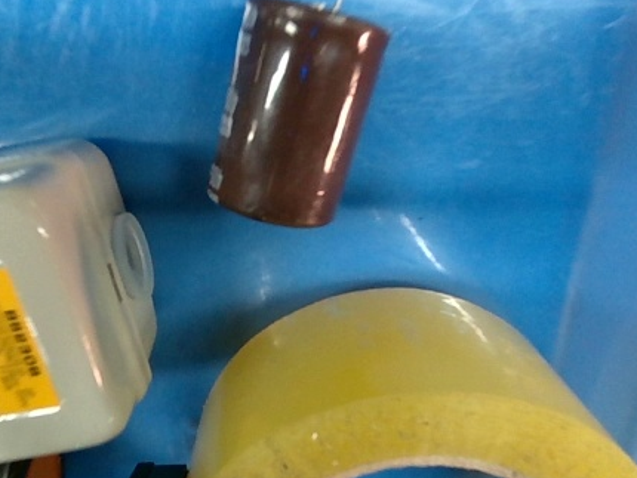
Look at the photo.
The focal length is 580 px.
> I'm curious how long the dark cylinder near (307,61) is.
43 mm.
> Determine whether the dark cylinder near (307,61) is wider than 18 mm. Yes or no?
Yes.
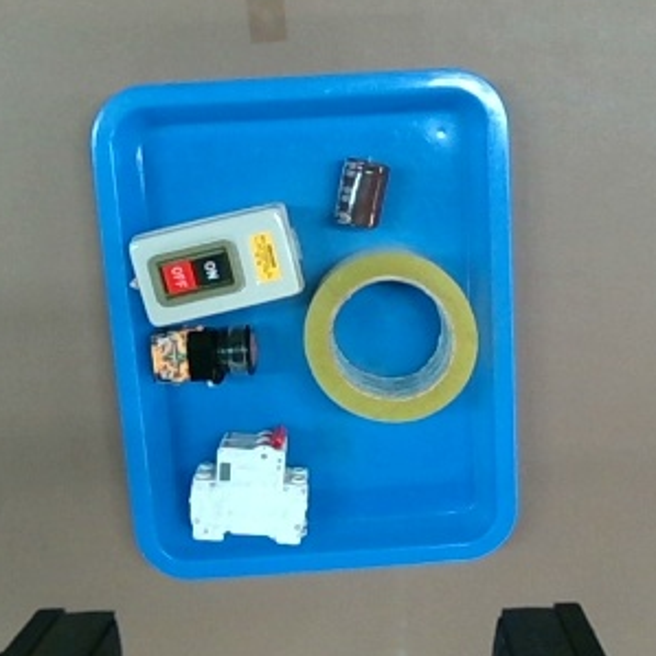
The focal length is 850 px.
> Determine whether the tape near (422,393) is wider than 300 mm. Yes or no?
No.
